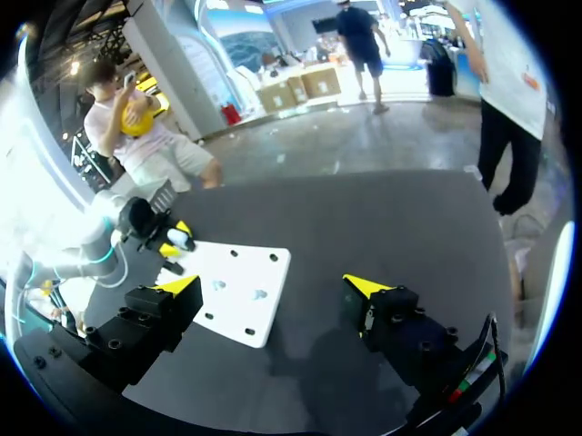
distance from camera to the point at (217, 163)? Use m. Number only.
1.183
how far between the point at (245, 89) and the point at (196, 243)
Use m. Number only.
3.475
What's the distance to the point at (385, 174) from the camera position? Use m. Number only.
0.326
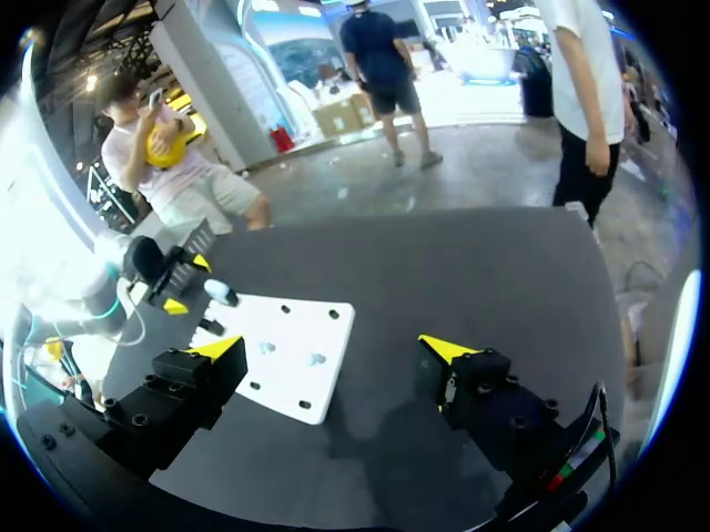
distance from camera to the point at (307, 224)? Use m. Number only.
0.475
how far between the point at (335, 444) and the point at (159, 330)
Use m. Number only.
0.510
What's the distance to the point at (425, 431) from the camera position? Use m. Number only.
0.172
